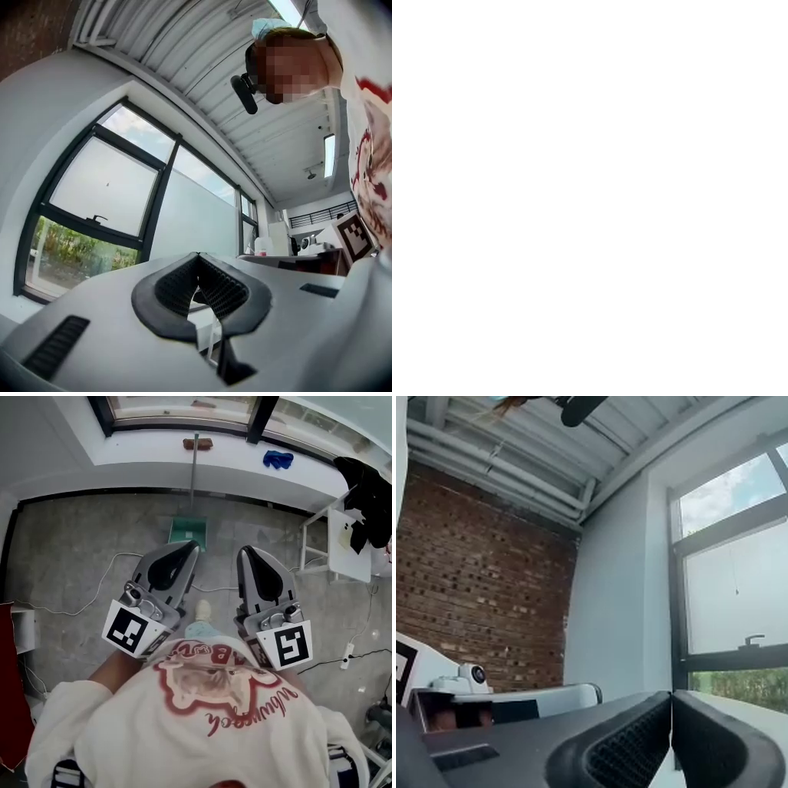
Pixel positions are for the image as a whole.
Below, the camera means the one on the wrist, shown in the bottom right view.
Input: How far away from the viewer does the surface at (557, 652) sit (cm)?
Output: 192.6
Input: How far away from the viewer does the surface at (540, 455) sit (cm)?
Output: 184.0
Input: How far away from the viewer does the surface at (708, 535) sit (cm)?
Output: 112.1
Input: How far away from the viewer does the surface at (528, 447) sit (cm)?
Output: 178.5
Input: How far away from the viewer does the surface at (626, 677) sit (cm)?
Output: 108.3
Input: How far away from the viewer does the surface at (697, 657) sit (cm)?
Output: 98.3
